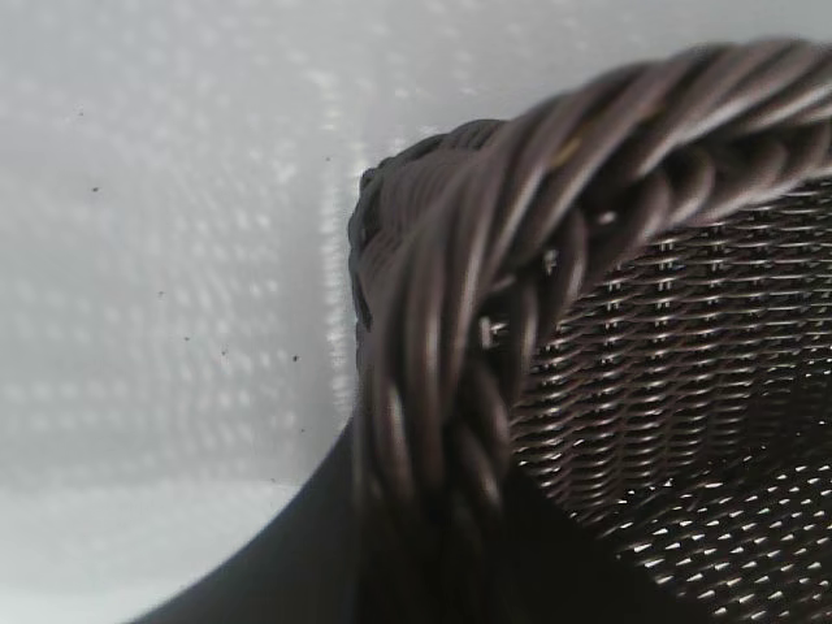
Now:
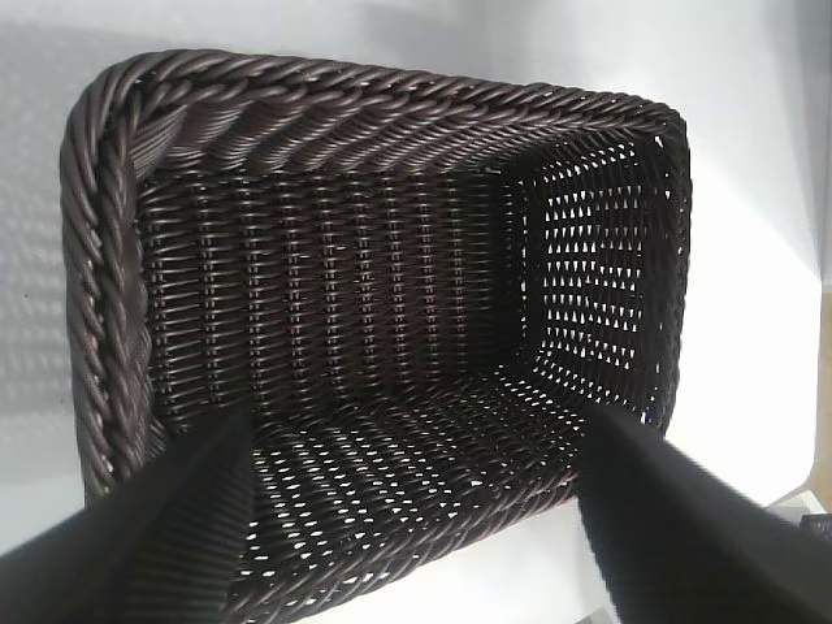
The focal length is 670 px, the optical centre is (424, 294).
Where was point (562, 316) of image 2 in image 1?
out of view
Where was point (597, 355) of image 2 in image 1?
out of view
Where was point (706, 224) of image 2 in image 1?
out of view
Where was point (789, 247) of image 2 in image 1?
out of view
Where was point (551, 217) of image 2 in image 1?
out of view
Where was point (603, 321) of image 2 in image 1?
out of view
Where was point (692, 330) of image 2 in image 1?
out of view
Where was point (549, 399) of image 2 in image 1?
out of view
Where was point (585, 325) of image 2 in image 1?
out of view
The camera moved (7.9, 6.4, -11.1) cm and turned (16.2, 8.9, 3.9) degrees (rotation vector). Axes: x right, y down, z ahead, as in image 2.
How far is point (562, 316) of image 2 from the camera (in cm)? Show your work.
Same point in image 1: out of view, so can't triangulate
Depth by eye ~ 37.8 cm
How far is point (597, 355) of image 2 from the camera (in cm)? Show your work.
Same point in image 1: out of view, so can't triangulate
Depth by eye ~ 36.3 cm
